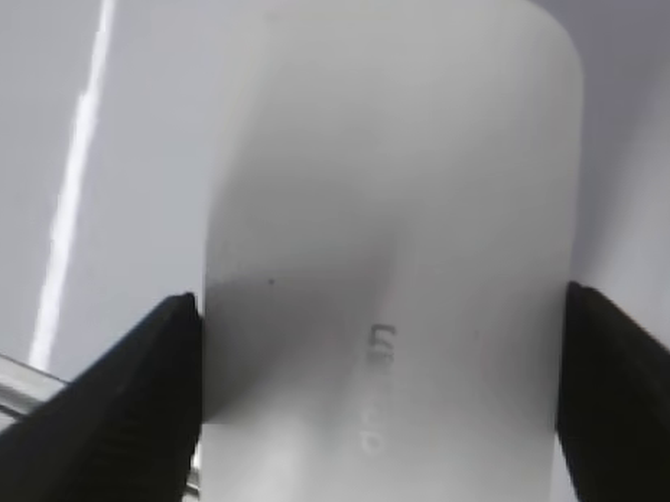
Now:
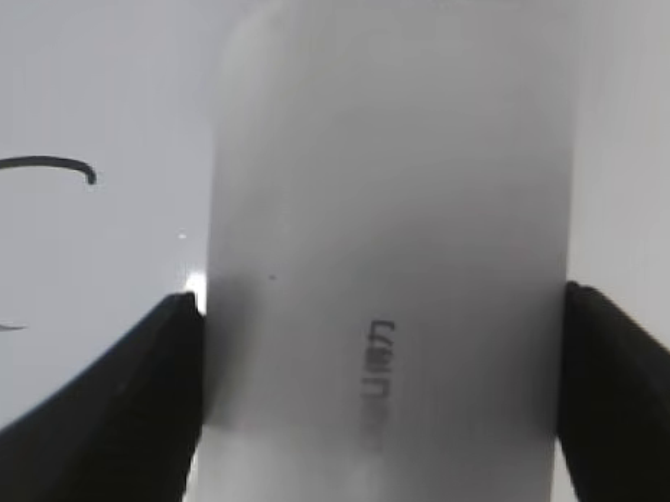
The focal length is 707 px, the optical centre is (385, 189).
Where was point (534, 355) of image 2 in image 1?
moved
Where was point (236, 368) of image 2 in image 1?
moved
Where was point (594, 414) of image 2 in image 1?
on the gripper
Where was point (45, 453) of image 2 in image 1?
on the gripper
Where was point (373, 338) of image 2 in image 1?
moved
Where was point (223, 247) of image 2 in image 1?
moved
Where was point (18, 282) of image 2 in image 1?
out of view
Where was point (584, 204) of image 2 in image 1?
out of view
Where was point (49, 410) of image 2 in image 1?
on the gripper
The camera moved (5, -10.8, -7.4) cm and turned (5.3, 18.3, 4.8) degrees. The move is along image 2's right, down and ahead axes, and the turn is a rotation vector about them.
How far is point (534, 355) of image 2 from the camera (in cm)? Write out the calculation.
In image 1: it moved, so can't triangulate
Depth: about 11.5 cm
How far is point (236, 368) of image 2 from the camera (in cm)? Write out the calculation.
In image 1: it moved, so can't triangulate
Depth: about 11.2 cm
